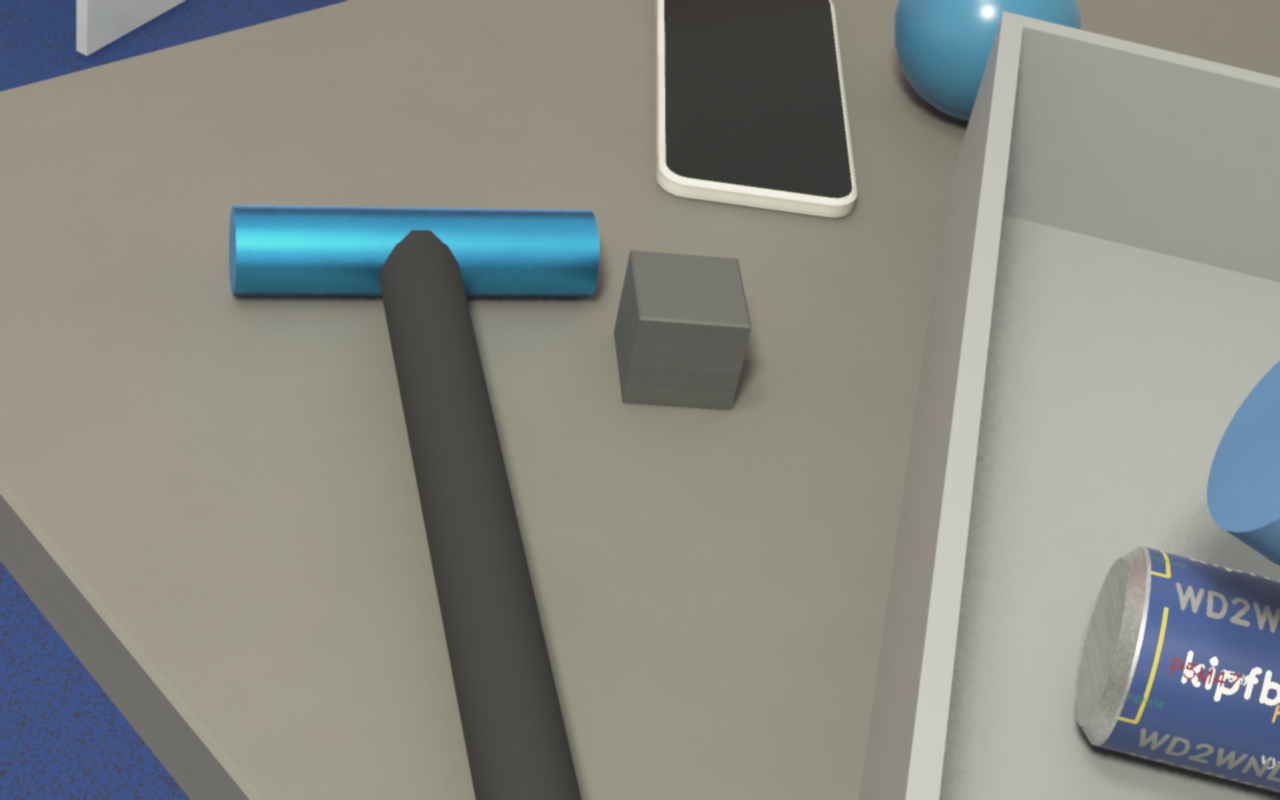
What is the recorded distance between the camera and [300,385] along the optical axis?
0.660 m

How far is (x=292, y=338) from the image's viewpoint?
2.215 ft

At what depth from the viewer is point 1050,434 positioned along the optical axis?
69.5 centimetres

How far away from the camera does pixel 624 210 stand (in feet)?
2.470

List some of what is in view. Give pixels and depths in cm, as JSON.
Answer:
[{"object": "hammer", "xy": [451, 434], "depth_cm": 61.6}]

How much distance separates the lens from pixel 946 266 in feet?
2.343

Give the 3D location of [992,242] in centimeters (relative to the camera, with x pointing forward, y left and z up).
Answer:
(64.0, -9.9, 4.4)

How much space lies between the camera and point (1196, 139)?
751 millimetres

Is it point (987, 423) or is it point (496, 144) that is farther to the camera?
point (496, 144)

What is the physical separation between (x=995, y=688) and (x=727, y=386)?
0.415 feet

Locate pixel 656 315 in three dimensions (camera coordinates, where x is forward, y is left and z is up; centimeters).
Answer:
(65.8, -0.5, 2.4)

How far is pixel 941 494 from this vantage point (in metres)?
0.558

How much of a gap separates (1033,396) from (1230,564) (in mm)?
83

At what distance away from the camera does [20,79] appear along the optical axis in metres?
2.261

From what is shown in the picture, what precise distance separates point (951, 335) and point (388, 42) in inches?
10.57

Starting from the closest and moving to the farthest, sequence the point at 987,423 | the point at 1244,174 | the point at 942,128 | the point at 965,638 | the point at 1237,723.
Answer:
the point at 1237,723 → the point at 965,638 → the point at 987,423 → the point at 1244,174 → the point at 942,128

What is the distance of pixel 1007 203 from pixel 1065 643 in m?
0.205

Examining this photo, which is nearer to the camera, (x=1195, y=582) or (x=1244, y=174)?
(x=1195, y=582)
